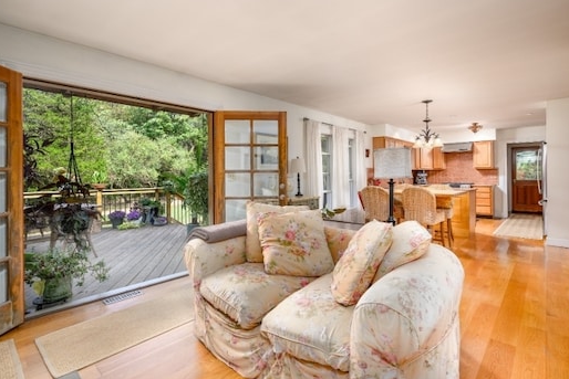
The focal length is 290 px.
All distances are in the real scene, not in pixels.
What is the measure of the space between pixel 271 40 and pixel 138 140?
6169 millimetres

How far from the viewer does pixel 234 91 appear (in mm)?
3888

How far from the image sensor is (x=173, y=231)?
6.01 m

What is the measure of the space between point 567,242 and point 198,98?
563 centimetres

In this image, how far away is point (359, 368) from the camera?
3.95 ft

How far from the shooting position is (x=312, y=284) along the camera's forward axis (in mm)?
1815

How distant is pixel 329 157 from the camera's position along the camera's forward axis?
5.70 metres

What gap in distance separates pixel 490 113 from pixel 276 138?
435 cm

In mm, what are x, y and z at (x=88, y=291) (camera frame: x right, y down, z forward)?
(-2004, 1033, 3121)

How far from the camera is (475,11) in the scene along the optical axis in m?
1.90

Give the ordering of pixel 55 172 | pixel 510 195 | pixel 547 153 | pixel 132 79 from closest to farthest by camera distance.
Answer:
pixel 132 79 → pixel 547 153 → pixel 55 172 → pixel 510 195

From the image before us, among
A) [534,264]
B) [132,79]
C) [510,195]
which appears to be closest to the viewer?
[132,79]

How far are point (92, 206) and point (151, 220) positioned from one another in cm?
172

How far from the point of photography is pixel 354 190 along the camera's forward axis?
6.39 m

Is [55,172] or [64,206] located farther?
[55,172]

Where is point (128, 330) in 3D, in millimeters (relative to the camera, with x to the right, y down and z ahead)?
(-1170, 1064, 2308)

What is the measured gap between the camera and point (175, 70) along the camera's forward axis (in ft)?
10.5

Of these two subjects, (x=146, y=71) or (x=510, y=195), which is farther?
(x=510, y=195)

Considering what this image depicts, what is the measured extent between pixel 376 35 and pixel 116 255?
440cm

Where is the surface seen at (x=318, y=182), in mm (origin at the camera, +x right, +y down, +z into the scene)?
(608, -128, 5125)

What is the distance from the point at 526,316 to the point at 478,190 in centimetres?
581

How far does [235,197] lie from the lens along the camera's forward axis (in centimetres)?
369

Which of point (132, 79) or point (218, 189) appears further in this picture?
point (218, 189)
